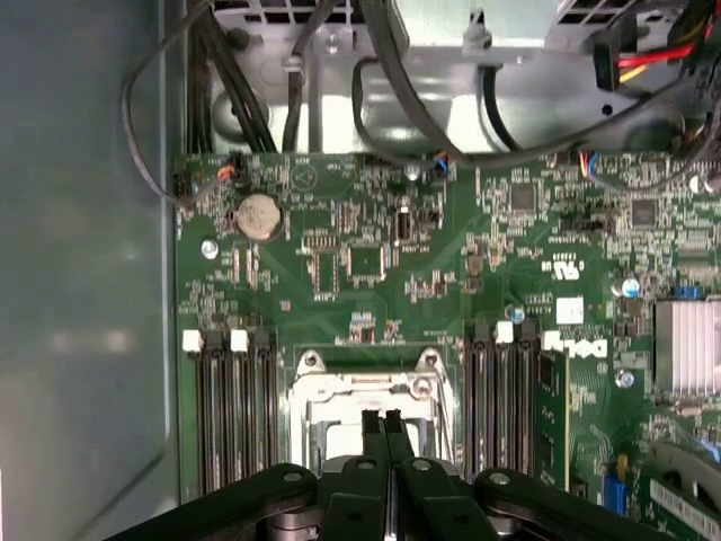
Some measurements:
The distance between the camera and the surface at (145, 255) comes out to 18.6 cm.
The difference in camera distance, the surface at (617, 446) minus the surface at (690, 43), is 6.4 cm.
Of the surface at (151, 486) and the surface at (381, 76), the one sitting further away is the surface at (381, 76).
The camera is separated from the surface at (463, 299) by 21.2 cm.
